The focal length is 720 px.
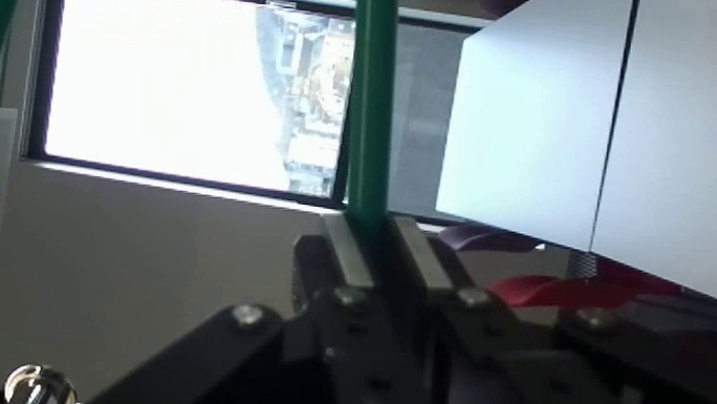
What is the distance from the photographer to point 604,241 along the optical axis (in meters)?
1.705

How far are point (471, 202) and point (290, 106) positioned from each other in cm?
120.7

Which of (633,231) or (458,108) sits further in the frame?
(458,108)

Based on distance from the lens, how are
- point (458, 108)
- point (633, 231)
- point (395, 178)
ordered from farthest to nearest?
1. point (395, 178)
2. point (458, 108)
3. point (633, 231)

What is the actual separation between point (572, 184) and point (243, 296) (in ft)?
6.135

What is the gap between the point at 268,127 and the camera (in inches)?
139.29

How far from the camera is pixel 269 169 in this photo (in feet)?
11.647

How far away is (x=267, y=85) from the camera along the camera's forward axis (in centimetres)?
352.5

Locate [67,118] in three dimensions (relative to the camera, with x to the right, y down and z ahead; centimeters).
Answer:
(-146.1, -42.3, 342.1)

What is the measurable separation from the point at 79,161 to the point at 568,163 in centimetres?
242.7

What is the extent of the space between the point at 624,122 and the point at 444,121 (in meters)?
2.029

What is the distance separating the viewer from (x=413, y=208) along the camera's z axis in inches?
145.17

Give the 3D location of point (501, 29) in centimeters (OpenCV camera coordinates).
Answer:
(49.7, -61.7, 267.9)

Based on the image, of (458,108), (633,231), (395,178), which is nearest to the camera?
(633,231)

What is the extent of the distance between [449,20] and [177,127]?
140.0 cm

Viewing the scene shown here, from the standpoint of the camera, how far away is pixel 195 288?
334.1cm

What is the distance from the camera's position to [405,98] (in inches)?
145.13

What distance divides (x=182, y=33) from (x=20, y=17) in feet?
2.591

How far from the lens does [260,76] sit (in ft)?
11.541

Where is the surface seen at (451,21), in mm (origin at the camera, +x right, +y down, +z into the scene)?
(431, -869, 3553)

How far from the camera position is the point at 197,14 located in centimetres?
345.8

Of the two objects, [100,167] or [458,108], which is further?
[100,167]
